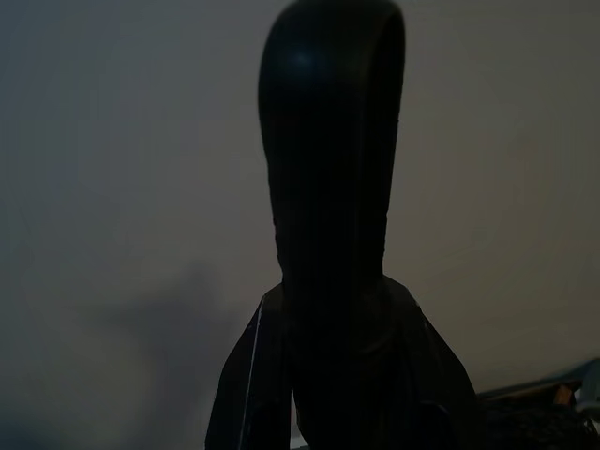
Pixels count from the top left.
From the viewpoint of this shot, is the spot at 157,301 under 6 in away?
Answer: No.
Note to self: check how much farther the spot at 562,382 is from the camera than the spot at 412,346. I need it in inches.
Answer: 17.2 in.
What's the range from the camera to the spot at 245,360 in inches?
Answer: 2.7 in.
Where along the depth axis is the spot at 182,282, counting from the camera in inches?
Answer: 12.0 in.
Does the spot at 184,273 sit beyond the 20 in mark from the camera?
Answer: No.
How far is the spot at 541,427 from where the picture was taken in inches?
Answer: 18.9 in.
